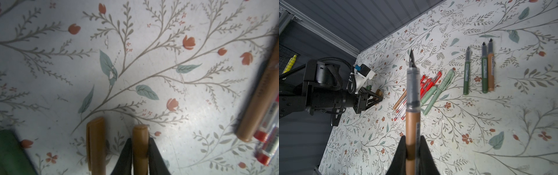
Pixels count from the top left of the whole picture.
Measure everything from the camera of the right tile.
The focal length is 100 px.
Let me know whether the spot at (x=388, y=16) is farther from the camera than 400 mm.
yes
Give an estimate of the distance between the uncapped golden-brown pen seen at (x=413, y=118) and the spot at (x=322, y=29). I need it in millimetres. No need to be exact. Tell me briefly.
Best guess: 918 mm.
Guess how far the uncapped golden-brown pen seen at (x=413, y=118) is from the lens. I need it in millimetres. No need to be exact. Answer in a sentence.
I'd estimate 72 mm.
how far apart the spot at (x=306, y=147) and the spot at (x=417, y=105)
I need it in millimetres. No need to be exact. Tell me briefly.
Best guess: 796 mm.
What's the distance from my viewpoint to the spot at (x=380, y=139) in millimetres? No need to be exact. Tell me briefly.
Somewhere near 344 mm.
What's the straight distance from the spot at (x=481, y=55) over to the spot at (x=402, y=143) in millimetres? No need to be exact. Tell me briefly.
Looks like 268 mm.
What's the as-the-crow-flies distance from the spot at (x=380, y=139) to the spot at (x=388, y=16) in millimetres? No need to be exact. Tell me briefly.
Close to 547 mm.
